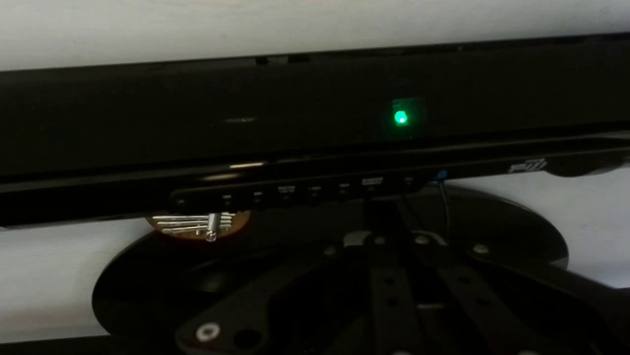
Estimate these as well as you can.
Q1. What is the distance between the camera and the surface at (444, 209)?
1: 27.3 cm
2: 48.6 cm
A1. 1

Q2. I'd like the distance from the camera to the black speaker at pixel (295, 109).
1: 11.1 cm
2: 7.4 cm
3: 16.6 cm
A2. 3

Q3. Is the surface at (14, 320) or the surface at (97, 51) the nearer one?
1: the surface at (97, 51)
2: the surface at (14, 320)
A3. 1

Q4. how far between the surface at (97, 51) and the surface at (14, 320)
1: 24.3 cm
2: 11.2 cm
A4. 1

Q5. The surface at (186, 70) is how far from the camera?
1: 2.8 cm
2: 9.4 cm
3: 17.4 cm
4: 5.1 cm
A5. 3

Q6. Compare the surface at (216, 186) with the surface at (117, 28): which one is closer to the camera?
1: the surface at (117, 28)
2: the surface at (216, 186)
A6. 2

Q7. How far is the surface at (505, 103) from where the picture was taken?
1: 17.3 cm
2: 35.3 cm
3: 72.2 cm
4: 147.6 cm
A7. 1

